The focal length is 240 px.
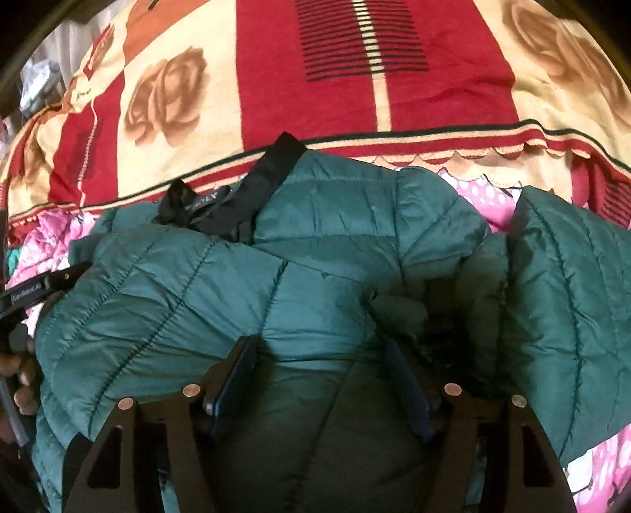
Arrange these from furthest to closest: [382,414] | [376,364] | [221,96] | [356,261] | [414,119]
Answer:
[221,96], [414,119], [356,261], [376,364], [382,414]

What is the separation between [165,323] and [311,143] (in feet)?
0.641

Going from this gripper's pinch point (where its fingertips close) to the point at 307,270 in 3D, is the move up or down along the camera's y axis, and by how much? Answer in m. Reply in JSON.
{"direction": "up", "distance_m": 0.042}

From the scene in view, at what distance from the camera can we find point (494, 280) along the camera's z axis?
9.9 cm

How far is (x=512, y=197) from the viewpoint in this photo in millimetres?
164

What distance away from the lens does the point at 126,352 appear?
0.098 meters

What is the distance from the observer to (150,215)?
21.7 centimetres

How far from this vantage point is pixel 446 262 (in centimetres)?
12.9

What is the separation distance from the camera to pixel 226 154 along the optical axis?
0.752ft

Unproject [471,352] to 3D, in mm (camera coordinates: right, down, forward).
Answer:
(68, 33, 90)

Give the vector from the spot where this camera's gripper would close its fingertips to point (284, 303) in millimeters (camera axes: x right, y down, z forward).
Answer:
(-18, -24, -4)

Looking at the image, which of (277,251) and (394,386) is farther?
(277,251)

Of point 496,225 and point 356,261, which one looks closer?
point 356,261

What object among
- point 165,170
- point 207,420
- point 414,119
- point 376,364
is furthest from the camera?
point 165,170

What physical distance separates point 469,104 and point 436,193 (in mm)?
106

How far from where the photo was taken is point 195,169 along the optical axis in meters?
0.246

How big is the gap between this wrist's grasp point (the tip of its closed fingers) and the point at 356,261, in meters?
0.053

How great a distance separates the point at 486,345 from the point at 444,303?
0.031 meters

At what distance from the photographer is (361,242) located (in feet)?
0.487

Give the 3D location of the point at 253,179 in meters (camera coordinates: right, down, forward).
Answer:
(-0.053, -0.083, 0.184)

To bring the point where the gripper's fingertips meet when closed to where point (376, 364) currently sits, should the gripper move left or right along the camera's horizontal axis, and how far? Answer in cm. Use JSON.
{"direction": "right", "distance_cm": 2.5}

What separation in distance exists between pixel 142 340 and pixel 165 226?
0.291 feet

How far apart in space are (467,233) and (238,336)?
0.505ft

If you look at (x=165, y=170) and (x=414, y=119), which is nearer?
(x=414, y=119)

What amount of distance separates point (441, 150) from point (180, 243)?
224mm

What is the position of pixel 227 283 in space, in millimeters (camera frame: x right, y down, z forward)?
(-50, 2, 128)

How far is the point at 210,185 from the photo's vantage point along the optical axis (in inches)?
9.95
